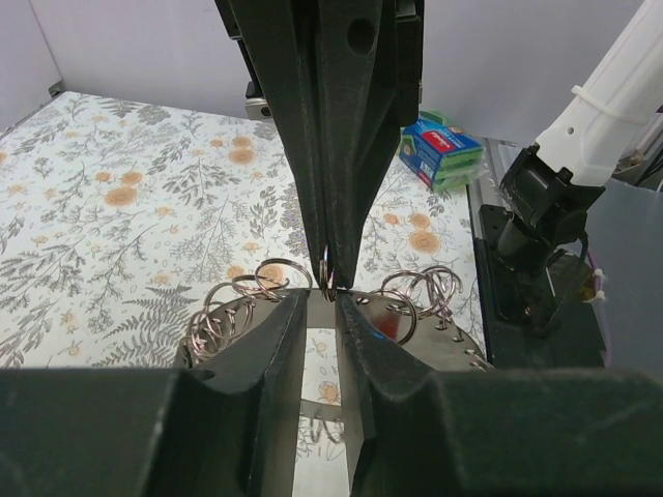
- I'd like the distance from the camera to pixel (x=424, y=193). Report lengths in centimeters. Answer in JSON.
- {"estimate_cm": 59.6}
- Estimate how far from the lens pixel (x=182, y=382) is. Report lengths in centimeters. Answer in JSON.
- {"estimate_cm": 3.4}
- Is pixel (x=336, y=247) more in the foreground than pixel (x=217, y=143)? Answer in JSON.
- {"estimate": true}
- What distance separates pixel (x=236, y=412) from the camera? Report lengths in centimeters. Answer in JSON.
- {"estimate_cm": 4.6}
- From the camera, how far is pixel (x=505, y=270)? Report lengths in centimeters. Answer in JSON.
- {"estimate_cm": 48.7}
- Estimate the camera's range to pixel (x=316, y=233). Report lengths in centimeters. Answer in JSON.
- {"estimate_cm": 13.8}
